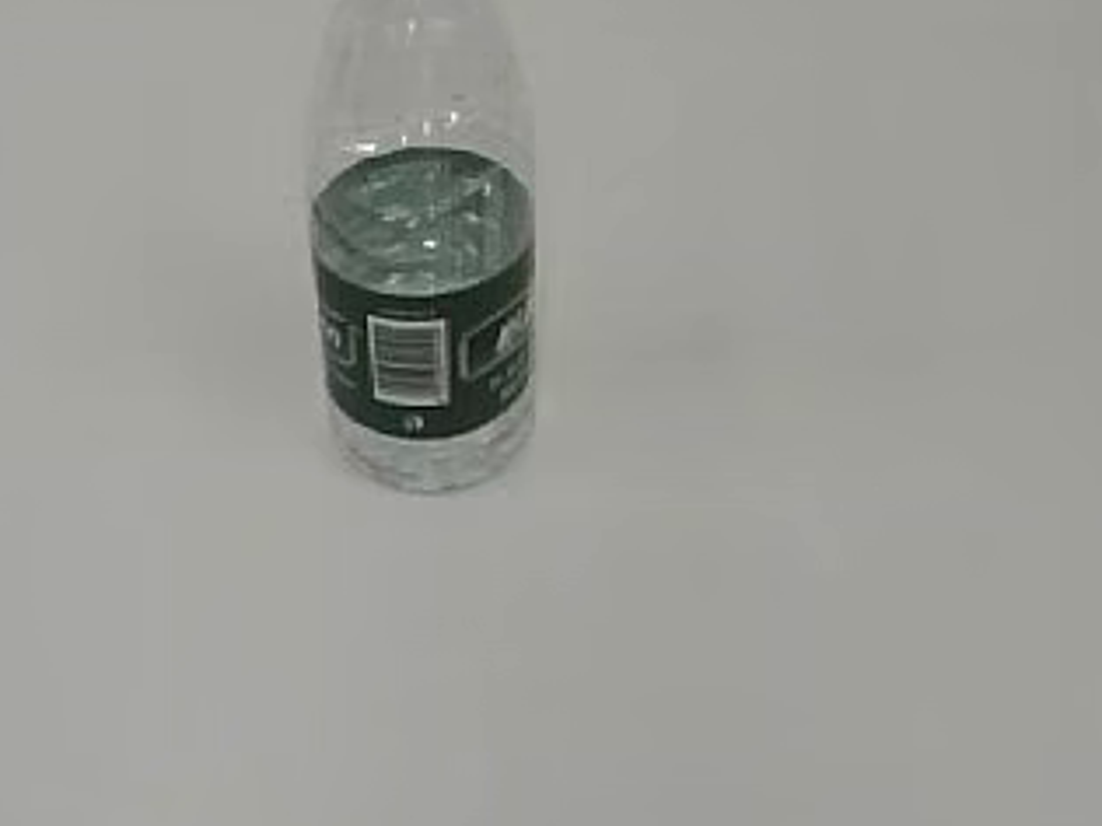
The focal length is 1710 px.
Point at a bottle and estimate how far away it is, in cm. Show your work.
Pixel: (418, 155)
Edge pixels: (309, 175), (530, 175)
Size in pixels = 530 - 309 = 221 px
Physical size: about 5.6 cm
Distance = focal length * physical size / size in pixels = 1710 * 5.6 / 221 = 43.3 cm
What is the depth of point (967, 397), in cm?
51.6
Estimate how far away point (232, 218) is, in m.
0.584
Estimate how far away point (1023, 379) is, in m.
0.520
